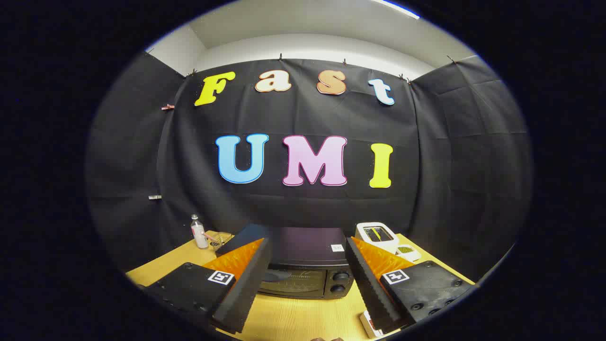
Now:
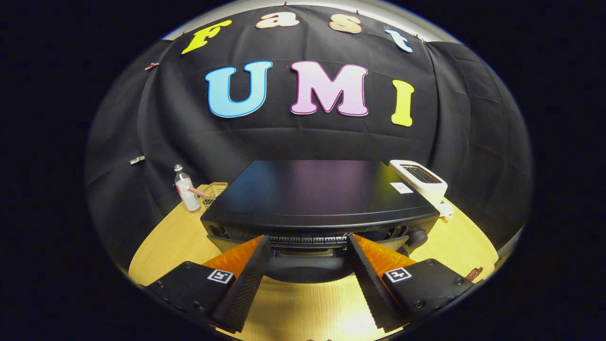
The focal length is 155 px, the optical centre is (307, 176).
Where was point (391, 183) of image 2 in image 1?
[332, 245]
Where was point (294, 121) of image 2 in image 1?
[285, 190]
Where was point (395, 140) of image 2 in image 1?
[373, 202]
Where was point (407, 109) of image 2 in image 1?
[386, 171]
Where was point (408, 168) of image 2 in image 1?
[370, 230]
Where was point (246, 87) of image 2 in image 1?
[248, 157]
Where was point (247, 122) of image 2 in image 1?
[248, 188]
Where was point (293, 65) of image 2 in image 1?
[285, 140]
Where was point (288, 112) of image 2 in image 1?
[281, 183]
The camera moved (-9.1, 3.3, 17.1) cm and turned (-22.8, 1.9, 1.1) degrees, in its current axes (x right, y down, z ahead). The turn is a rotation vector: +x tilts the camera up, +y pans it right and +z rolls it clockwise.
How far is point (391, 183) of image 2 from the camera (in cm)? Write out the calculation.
Same point in image 1: (332, 245)
Lens distortion: too large to triangulate
Estimated depth ≈ 23.3 cm
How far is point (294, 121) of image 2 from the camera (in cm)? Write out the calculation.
Same point in image 1: (285, 190)
Lens distortion: too large to triangulate
Estimated depth ≈ 62.0 cm
